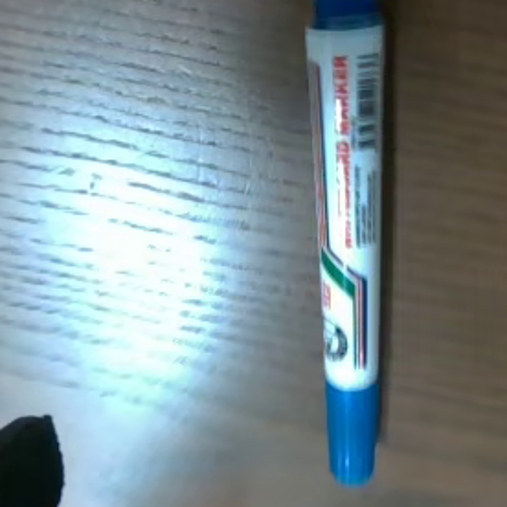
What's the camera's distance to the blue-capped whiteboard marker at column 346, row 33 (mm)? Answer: Approximately 119 mm
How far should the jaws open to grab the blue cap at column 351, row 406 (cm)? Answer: Approximately 1.4 cm
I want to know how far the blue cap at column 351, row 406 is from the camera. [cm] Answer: Approximately 16.5 cm
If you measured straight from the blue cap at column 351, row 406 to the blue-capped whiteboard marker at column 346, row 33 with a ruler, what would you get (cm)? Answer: Approximately 9.9 cm
